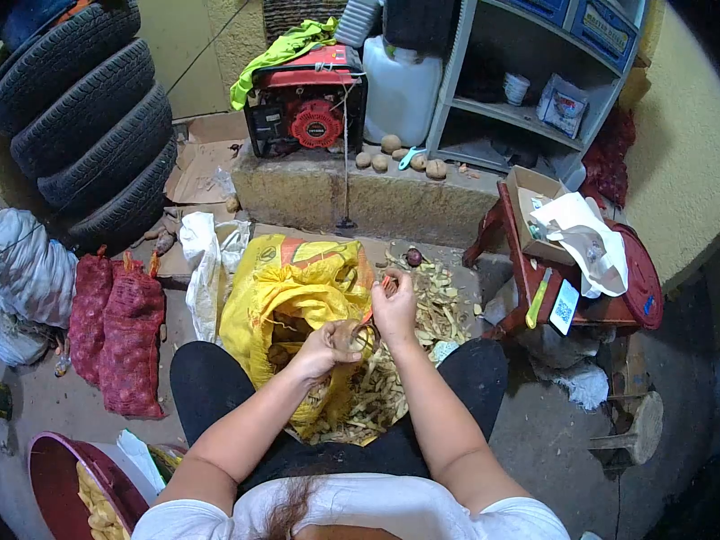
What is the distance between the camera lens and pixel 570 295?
56.2cm

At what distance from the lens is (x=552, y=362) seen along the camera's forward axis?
0.820 m

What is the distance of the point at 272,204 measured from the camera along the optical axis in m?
0.972

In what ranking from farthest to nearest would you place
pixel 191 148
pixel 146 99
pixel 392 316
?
pixel 191 148 → pixel 146 99 → pixel 392 316

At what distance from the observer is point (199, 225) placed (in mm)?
703

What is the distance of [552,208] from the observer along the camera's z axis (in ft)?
2.047

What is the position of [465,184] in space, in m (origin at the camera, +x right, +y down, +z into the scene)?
(0.358, -0.286, 0.854)

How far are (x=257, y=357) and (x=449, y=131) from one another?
91.4cm

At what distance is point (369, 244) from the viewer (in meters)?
1.099

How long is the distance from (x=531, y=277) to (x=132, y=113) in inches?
53.53

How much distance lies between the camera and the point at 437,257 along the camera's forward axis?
3.604 feet

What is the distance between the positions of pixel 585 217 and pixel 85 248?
177.0 cm

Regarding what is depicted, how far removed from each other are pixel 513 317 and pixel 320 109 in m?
0.792

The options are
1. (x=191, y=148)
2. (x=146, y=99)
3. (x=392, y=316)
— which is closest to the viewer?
(x=392, y=316)

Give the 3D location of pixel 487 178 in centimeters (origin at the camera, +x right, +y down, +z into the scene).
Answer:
(45.5, -32.4, 87.3)

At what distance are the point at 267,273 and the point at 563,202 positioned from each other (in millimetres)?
816

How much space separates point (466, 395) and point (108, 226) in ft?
4.187

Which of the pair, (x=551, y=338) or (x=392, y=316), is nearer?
(x=392, y=316)

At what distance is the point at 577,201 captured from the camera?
62.7 centimetres

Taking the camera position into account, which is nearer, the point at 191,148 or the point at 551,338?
the point at 551,338

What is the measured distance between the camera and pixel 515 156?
0.862 meters

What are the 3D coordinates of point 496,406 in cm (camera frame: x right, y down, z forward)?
(23.8, 23.2, 39.2)
